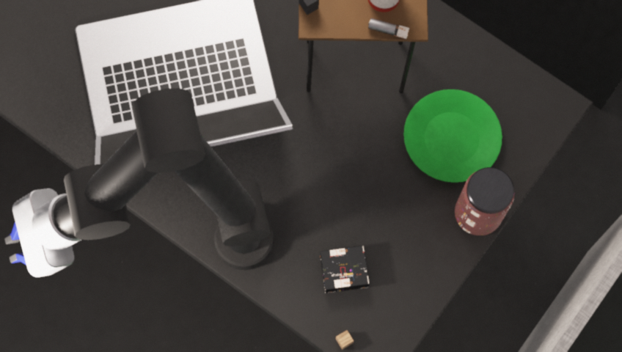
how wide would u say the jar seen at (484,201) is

roughly 0.08 meters

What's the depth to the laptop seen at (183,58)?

roughly 2.38 meters

